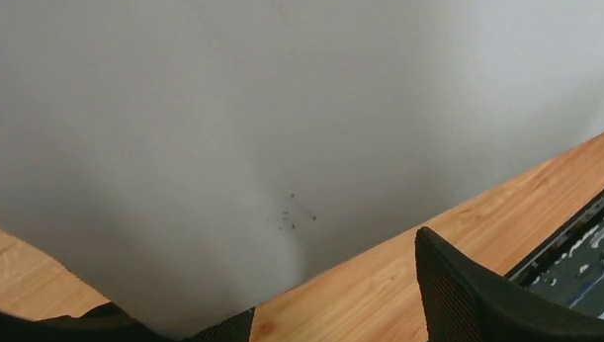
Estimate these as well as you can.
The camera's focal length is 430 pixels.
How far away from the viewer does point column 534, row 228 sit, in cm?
36.0

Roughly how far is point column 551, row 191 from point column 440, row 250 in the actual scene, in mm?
302

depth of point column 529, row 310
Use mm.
72

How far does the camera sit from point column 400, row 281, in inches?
12.5

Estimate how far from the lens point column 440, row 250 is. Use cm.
11.3

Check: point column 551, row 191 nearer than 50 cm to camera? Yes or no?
yes

